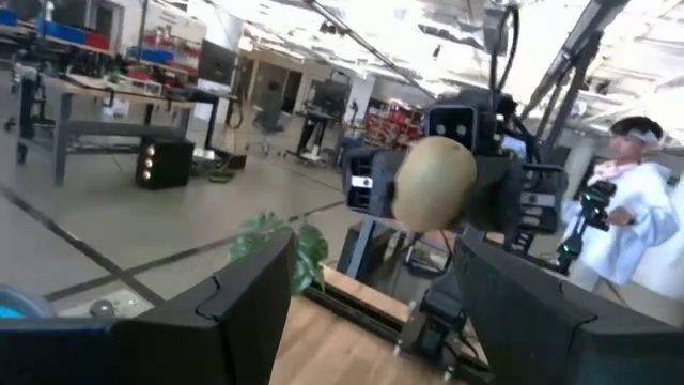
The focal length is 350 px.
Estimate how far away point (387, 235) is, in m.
2.356
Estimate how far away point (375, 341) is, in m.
0.718
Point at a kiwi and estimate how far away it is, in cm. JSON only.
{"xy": [437, 183], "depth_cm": 22.1}
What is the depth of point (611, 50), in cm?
329.0
